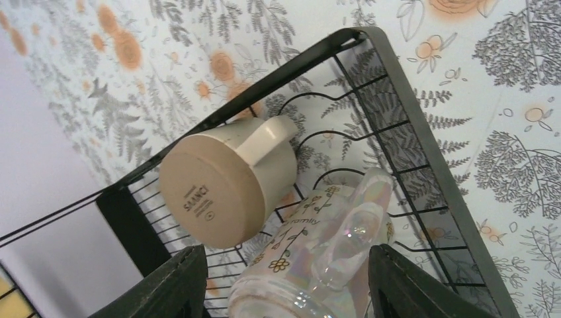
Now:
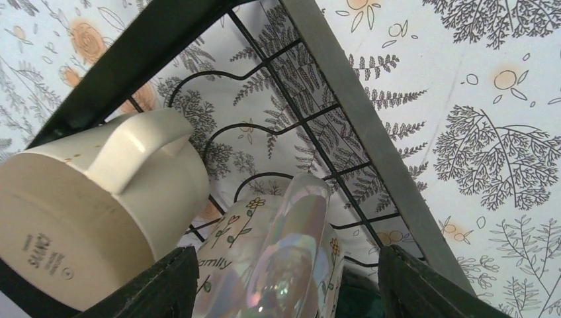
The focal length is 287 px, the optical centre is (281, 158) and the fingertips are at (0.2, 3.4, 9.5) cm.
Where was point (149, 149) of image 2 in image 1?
[279, 139]
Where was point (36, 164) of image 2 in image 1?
[208, 142]
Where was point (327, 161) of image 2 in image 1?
[391, 163]
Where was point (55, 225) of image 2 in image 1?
[217, 180]
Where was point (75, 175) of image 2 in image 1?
[230, 151]
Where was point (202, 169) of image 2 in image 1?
[295, 162]
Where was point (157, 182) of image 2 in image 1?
[272, 164]
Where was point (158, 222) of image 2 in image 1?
[270, 190]
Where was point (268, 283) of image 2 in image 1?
[353, 226]
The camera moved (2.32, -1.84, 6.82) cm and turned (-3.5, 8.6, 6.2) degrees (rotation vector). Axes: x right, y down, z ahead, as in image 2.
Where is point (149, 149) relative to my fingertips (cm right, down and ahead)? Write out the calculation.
Match in image 1: (279, 139)
Lens distortion: small
With the camera's turn undone = (279, 139) rotated by (3.5, -8.6, -6.2) degrees = (232, 124)
Parallax in x = 232 − 149 = 83 px
Pixels from centre = 232 − 281 = -49 px
Depth = (focal length × move right − pixels from centre × move ahead) / parallax = (287 × 2.32 − (-49) × 6.82) / 83 = (665.84 − (-334.18)) / 83 = 1000.02 / 83 = 12.0 cm
Right of the camera = (x − centre x) × depth / focal length = (149 − 281) × 12.0 / 287 = -5.5 cm
Down from the camera = (y − centre y) × depth / focal length = (149 − 158) × 12.0 / 287 = -0.4 cm
Offset = (right, down, depth) − fingertips = (-5.5, -0.4, 12.0) − (0.2, 3.4, 9.5) = (-5.7, -3.8, 2.5) cm
Is that point where the fingertips would close? no
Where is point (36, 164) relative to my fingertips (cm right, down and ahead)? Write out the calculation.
Match in image 1: (208, 142)
Lens distortion: small
With the camera's turn undone = (208, 142) rotated by (3.5, -8.6, -6.2) degrees = (157, 134)
Parallax in x = 157 − 36 = 121 px
Pixels from centre = 157 − 281 = -124 px
Depth = (focal length × move right − pixels from centre × move ahead) / parallax = (287 × 2.32 − (-124) × 6.82) / 121 = (665.84 − (-845.68)) / 121 = 1511.52 / 121 = 12.5 cm
Right of the camera = (x − centre x) × depth / focal length = (36 − 281) × 12.5 / 287 = -10.7 cm
Down from the camera = (y − centre y) × depth / focal length = (164 − 158) × 12.5 / 287 = 0.3 cm
Offset = (right, down, depth) − fingertips = (-10.7, 0.3, 12.5) − (0.2, 3.4, 9.5) = (-10.9, -3.1, 3.0) cm
Is that point where the fingertips would close? no
